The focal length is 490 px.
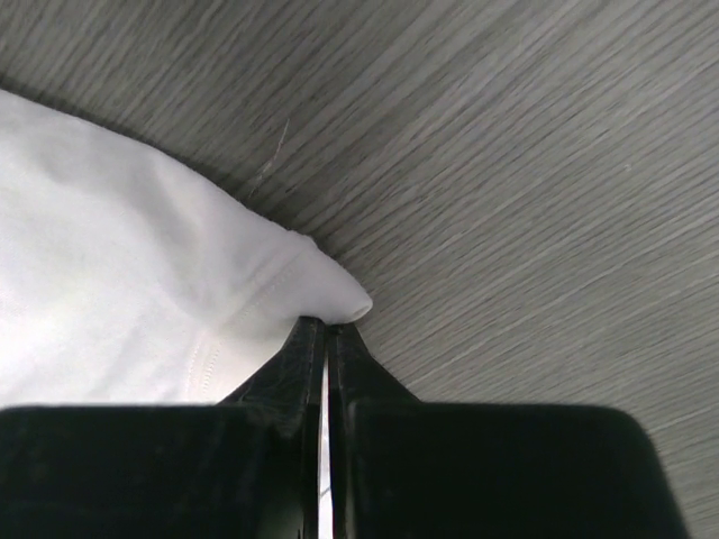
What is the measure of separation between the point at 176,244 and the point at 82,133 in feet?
0.121

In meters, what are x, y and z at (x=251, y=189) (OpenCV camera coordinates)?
(-0.029, -0.022, 0.130)

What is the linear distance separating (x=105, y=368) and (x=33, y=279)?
38 mm

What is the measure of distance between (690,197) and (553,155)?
0.037 m

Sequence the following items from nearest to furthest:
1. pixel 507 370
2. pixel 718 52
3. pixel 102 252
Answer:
pixel 718 52, pixel 102 252, pixel 507 370

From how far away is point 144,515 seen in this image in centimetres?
2.9

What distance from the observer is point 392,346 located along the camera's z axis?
0.510ft

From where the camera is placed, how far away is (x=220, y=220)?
0.429ft

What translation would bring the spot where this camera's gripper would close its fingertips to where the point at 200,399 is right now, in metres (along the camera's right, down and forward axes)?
(-0.045, 0.027, 0.015)

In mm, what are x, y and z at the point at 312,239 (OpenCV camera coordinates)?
(-13, -8, 137)

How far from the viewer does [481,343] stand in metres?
0.153

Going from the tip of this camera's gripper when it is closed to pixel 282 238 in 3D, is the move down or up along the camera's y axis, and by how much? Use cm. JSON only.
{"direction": "up", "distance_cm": 2.6}

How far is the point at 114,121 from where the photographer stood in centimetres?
12.2

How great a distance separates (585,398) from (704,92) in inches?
3.83

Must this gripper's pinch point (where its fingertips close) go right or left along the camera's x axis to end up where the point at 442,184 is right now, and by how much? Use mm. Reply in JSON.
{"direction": "right", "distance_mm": 31}

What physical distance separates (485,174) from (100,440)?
111 millimetres

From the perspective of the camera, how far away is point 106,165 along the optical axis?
124 mm

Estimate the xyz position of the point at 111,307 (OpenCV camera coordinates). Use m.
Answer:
(-0.077, 0.012, 0.147)

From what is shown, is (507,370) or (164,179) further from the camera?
(507,370)

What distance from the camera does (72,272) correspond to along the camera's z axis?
14.1cm

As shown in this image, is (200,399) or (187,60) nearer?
(187,60)

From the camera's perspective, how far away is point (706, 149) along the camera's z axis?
11.9cm

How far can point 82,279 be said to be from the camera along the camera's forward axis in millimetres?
142

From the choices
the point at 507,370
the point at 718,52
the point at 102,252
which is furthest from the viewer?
the point at 507,370

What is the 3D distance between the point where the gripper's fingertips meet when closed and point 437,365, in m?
0.039

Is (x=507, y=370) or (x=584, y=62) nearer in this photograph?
(x=584, y=62)

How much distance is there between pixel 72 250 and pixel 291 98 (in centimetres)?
7.8
